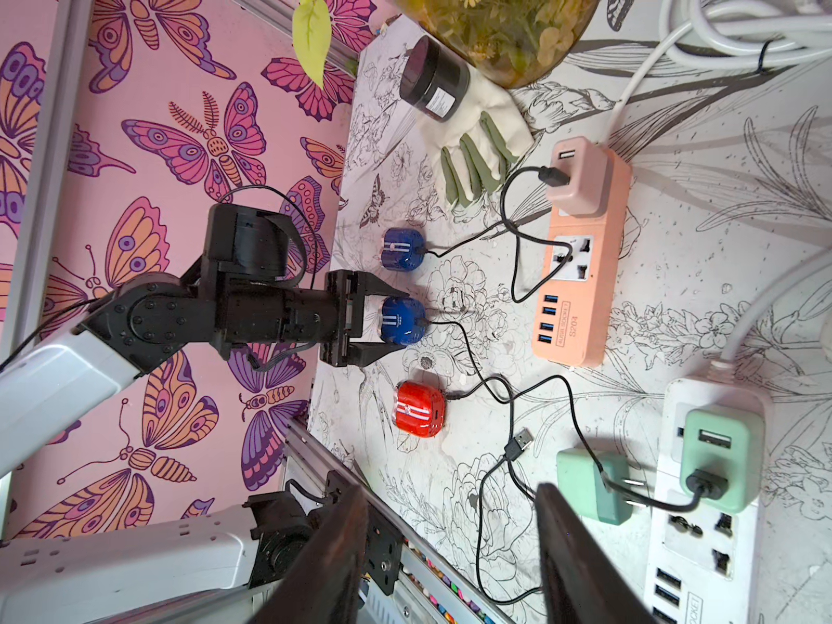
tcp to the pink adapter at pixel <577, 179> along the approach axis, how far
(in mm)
about 182 millimeters

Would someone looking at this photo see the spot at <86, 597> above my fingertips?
no

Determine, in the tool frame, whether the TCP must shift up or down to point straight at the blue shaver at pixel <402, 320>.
down

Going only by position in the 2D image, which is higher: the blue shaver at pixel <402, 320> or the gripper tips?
the blue shaver at pixel <402, 320>

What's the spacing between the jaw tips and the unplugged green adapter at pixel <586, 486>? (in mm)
about 201 millimeters

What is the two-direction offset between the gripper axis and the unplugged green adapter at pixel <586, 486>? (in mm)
right 98 millimeters, then down 135 millimeters

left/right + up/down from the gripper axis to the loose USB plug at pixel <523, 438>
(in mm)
right 67 millimeters, then down 160 millimeters

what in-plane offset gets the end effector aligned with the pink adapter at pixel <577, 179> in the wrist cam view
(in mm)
right 83 millimeters, then up 54 millimeters

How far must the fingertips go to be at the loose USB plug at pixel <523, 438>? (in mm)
about 248 millimeters

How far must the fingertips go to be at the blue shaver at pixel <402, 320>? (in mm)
about 341 millimeters

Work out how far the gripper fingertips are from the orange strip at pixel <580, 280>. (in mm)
about 216 millimeters

